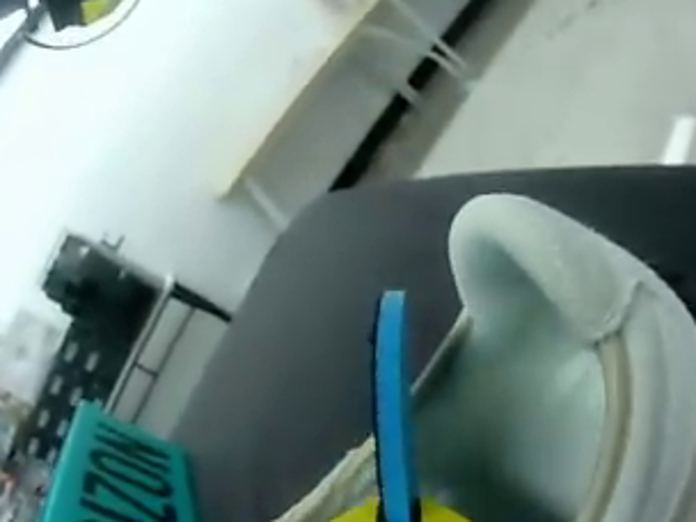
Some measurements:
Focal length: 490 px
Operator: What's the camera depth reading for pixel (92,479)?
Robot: approximately 0.39 m
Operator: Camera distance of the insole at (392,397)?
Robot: approximately 0.10 m
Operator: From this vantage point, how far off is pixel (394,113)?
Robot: approximately 3.24 m
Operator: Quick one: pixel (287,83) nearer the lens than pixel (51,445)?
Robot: no
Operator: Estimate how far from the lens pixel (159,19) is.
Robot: approximately 2.58 m
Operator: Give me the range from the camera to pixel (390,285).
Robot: approximately 0.38 m
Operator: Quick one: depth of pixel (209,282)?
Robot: approximately 2.81 m
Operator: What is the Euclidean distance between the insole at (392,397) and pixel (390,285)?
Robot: approximately 0.28 m
